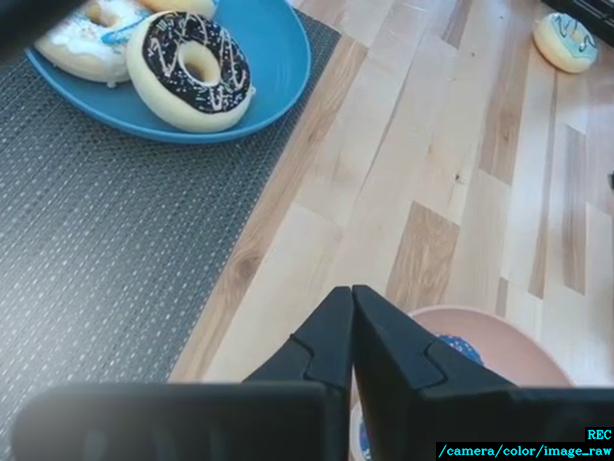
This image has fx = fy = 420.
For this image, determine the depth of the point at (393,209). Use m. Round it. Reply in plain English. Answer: Relative to the camera, the point at (393,209) sits at a depth of 0.33 m.
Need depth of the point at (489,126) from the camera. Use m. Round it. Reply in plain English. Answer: The camera is separated from the point at (489,126) by 0.41 m.
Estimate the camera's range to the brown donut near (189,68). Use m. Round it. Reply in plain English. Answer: The brown donut near (189,68) sits 0.27 m from the camera.
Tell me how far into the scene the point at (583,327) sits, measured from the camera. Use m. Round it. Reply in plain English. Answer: The distance between the lens and the point at (583,327) is 0.34 m.
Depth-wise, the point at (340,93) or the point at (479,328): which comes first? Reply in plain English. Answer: Comparing the point at (340,93) with the point at (479,328), the nearer to the camera is the point at (479,328).
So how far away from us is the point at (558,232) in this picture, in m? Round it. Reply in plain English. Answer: The depth of the point at (558,232) is 0.38 m.
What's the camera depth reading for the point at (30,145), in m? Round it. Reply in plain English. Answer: Measured from the camera, the point at (30,145) is 0.26 m away.
